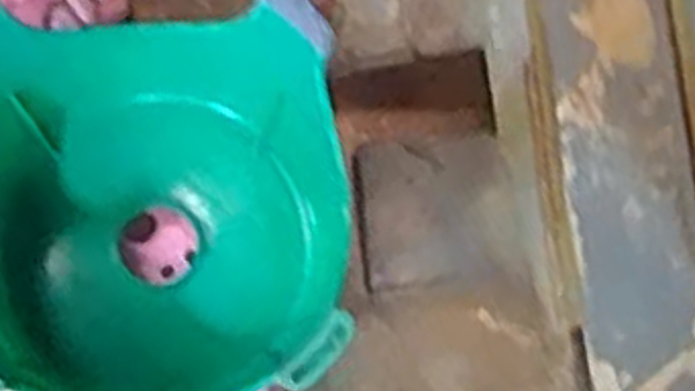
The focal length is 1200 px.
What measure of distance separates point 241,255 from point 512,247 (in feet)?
0.724

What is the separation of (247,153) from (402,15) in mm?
178

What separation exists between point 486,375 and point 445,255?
10.6 cm

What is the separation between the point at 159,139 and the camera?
2.498 ft

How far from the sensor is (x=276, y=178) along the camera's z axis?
0.758 metres

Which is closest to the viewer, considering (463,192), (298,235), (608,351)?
(608,351)

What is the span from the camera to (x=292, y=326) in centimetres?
73.4

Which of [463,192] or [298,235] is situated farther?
[463,192]

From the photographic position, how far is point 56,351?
0.724 m

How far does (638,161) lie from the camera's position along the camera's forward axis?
56.4 cm

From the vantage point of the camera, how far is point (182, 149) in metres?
0.762

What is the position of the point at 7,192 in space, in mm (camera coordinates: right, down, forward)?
(-213, -2, 742)

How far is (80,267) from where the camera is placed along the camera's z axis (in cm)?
74.4

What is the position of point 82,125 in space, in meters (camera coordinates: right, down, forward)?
(-0.167, -0.045, 0.755)

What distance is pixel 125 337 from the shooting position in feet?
2.410

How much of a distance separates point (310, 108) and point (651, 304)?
224 millimetres

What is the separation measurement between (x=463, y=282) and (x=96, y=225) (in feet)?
0.935

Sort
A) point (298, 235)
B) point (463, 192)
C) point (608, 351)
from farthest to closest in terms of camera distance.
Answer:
point (463, 192) → point (298, 235) → point (608, 351)

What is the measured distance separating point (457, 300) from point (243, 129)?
0.765ft

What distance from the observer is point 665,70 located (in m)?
0.578

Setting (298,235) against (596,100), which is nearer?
(596,100)

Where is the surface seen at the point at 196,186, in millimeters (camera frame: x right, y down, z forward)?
(-96, -6, 761)
